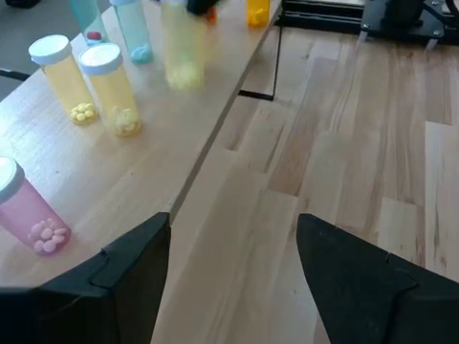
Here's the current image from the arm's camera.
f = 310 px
the yellow medicine bottle near [99, 58] breadth (cm): 2.3
the yellow medicine bottle near [99, 58] tip-to-tip length (cm): 6.4
